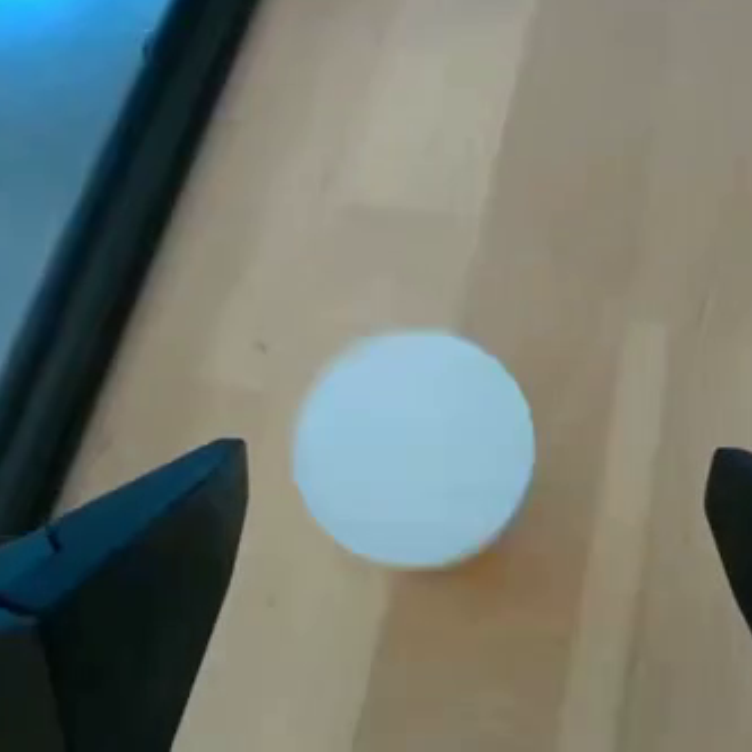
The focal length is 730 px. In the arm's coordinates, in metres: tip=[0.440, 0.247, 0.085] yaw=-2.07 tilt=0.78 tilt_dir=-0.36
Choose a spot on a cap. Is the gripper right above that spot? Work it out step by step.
Cap: at (412, 448)
Spot straight below the gripper: (487, 508)
Offset right in the image ≈ -0.013 m
Offset up in the image ≈ 0.011 m
Image right, in the arm's axes = (cos(yaw), sin(yaw)) = (cos(-2.07), sin(-2.07)) = (-0.479, -0.878)
Image up, in the arm's axes = (-sin(yaw), cos(yaw)) = (0.878, -0.479)
Move = offset right × image right + offset up × image up = -0.013 × (-0.479, -0.878) + 0.011 × (0.878, -0.479) = (0.016, 0.006) m
Goal = tip + move = (0.440, 0.247) + (0.016, 0.006) = (0.456, 0.253) m
Length of the move = √(0.016² + 0.006²) = 0.017 m
Lined up (within 0.02 m)? 0.017 < 0.02, so yes
